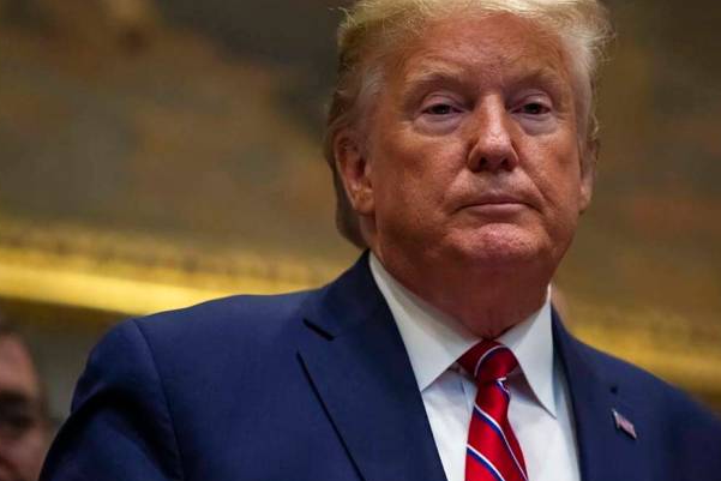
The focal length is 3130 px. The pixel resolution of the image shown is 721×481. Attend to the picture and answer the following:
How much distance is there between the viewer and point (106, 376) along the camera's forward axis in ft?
18.2

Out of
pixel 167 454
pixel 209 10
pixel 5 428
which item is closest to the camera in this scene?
pixel 167 454

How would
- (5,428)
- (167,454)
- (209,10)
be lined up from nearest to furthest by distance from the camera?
1. (167,454)
2. (5,428)
3. (209,10)

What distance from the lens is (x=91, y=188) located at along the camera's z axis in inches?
493

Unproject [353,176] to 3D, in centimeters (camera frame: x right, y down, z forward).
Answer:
(-2, -13, 660)

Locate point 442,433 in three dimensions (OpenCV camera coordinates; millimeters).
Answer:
(153, 362, 5868)

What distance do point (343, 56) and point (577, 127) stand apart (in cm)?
53

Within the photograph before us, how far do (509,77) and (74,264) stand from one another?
622 cm

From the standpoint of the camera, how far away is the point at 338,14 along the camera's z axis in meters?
13.0

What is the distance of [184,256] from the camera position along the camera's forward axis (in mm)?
12480

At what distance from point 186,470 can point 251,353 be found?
20.6 inches

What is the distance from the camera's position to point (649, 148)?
13079 mm

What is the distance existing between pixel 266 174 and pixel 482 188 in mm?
6911

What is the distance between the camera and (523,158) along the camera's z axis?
6080 millimetres

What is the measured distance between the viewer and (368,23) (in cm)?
649

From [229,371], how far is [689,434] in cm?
128

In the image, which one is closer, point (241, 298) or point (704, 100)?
point (241, 298)

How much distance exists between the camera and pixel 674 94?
13140mm

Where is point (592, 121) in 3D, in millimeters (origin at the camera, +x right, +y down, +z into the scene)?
(504, -259, 6809)

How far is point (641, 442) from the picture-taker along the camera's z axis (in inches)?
255

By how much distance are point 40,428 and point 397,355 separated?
2.98 meters

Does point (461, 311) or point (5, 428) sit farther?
point (5, 428)

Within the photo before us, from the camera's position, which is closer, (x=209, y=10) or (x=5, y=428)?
(x=5, y=428)
